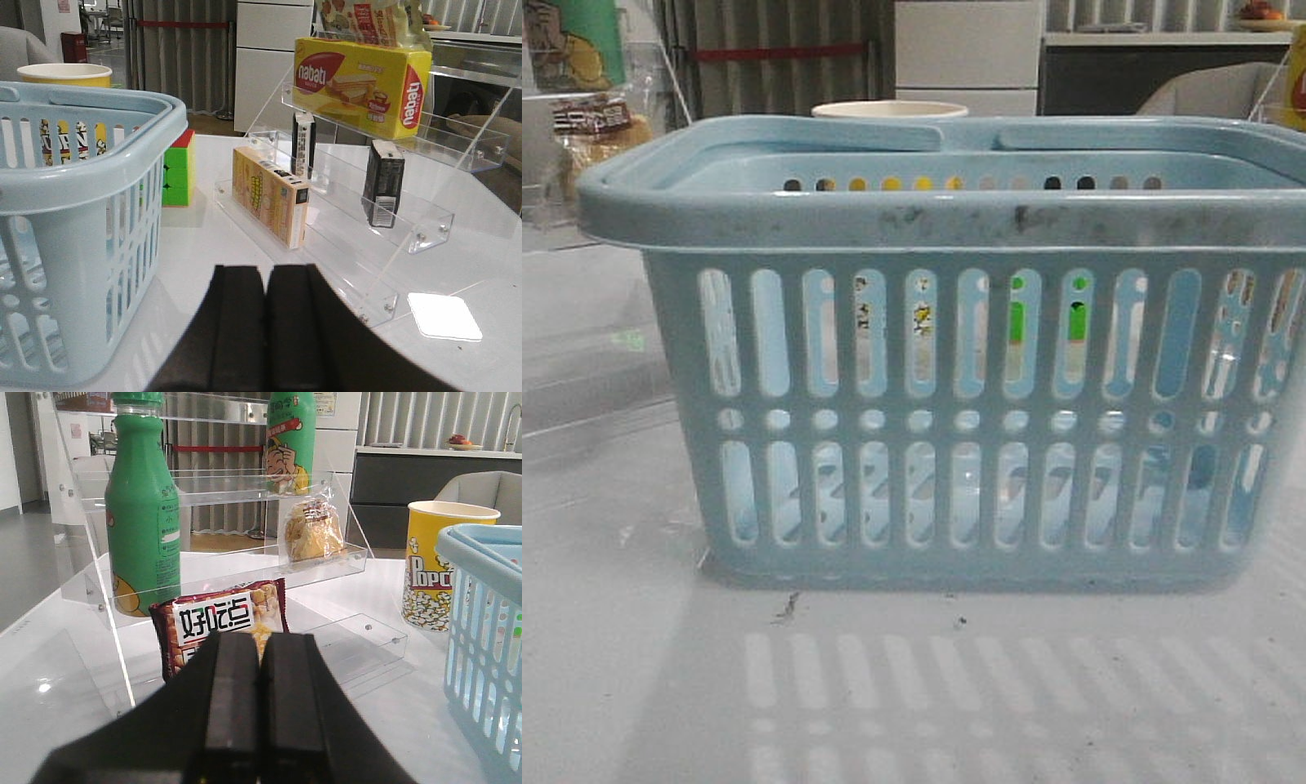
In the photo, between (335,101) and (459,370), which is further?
(335,101)

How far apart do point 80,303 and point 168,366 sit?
0.726ft

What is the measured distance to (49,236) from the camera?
0.229m

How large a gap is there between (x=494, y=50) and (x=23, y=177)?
419 mm

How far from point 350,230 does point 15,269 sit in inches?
16.12

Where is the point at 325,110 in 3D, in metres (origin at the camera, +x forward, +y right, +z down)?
(0.525, 0.088, -0.099)

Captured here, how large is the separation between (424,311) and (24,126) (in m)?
0.444

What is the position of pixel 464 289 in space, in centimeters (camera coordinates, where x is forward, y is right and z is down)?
(44.6, 22.7, 11.3)

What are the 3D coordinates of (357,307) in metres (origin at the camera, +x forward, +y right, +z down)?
(0.406, 0.100, 0.122)

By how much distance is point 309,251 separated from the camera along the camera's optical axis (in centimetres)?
49.6

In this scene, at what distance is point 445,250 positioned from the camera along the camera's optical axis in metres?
0.521

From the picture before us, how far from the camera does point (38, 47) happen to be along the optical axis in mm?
1600

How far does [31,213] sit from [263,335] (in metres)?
0.164

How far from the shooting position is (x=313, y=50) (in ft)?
1.708

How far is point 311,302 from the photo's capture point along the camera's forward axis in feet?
0.314

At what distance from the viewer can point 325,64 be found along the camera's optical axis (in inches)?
19.92

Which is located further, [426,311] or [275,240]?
[275,240]

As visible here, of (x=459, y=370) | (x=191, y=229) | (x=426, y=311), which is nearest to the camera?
(x=459, y=370)

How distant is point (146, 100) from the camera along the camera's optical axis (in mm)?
391

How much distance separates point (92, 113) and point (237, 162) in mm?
220

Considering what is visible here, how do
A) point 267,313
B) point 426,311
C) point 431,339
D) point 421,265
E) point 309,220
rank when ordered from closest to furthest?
point 267,313, point 431,339, point 426,311, point 421,265, point 309,220

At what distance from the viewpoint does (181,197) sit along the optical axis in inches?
22.91
